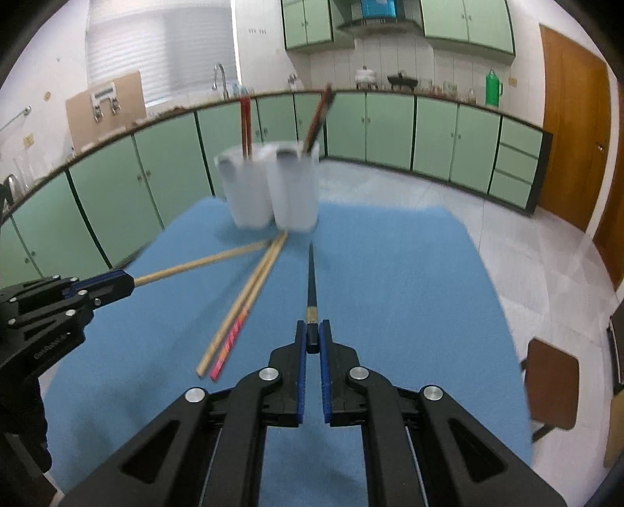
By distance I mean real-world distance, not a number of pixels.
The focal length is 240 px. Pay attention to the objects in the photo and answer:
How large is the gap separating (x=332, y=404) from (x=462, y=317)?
221mm

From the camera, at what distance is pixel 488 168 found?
141.1 cm

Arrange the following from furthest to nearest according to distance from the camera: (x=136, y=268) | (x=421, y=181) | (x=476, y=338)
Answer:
(x=421, y=181) > (x=136, y=268) > (x=476, y=338)

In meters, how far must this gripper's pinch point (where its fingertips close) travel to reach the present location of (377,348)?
0.105

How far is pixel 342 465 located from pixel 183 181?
1592 millimetres

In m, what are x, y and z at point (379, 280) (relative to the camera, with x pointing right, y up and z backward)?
(0.079, -0.018, -0.273)

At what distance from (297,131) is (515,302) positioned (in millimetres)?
2044

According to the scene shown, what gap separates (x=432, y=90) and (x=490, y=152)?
0.713 metres

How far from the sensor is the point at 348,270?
0.955ft

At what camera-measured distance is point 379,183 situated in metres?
1.789

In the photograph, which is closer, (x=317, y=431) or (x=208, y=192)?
(x=317, y=431)

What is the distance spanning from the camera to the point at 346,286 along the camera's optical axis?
27.0 cm

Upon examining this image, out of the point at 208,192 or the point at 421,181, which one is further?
the point at 421,181

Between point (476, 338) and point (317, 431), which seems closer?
point (317, 431)

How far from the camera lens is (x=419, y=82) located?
5.122 feet

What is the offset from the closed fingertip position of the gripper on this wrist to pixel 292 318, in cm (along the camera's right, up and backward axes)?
(-2.1, -1.7, -11.2)

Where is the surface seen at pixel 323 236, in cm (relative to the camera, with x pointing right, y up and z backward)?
(1.6, 4.2, -35.1)

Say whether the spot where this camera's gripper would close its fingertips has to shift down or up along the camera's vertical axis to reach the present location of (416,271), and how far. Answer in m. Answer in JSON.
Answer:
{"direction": "up", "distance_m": 0.029}

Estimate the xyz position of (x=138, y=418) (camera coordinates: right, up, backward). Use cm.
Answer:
(-16.6, -14.7, -14.8)

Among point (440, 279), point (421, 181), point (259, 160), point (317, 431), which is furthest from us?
point (421, 181)

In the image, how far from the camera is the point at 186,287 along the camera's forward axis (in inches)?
11.32

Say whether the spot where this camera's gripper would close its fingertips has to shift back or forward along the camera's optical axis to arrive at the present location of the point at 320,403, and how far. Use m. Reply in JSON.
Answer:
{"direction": "forward", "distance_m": 0.041}

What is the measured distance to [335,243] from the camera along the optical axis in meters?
0.335

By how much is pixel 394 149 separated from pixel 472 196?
0.804 metres

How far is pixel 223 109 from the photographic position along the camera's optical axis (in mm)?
1264

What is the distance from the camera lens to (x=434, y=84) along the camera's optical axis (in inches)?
55.84

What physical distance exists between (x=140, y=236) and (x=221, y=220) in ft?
3.861
